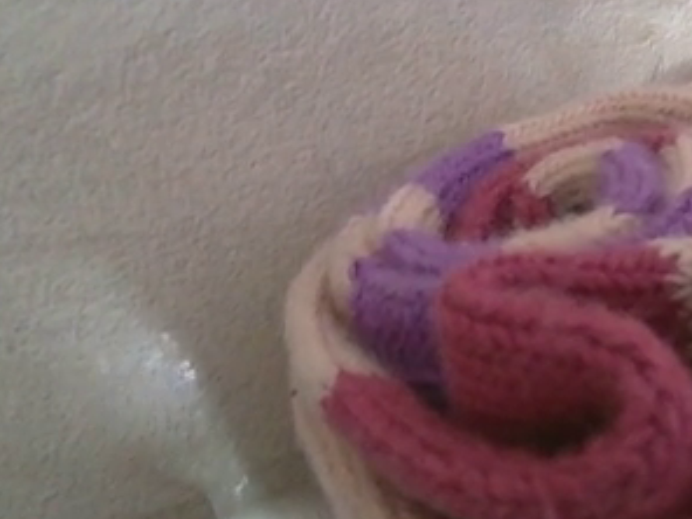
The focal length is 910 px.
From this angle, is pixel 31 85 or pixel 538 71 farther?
pixel 538 71

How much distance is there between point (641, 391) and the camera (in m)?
0.068

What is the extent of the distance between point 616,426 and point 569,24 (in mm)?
52

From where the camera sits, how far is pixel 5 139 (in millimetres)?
78

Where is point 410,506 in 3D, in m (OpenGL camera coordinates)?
(0.006, -0.021, -0.078)

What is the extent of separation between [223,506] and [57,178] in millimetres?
39

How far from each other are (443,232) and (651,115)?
2.6cm

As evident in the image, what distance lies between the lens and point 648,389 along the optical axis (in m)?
0.068

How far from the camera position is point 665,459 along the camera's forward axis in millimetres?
65

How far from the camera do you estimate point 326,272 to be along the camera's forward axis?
0.091m

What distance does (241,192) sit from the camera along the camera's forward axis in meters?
0.089

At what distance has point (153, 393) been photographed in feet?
0.299

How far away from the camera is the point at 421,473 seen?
75 millimetres

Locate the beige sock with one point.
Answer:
[658, 368]

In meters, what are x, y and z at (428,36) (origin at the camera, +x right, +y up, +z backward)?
(0.009, 0.023, -0.094)

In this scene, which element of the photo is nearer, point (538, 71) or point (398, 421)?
point (398, 421)

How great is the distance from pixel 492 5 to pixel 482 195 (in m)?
0.021
